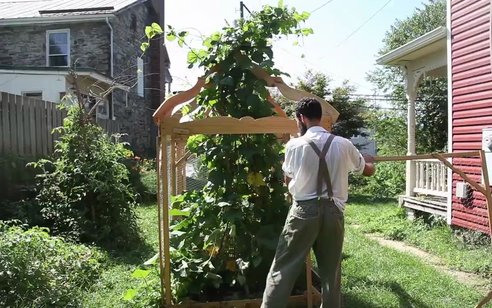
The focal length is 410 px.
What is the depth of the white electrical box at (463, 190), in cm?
615.2
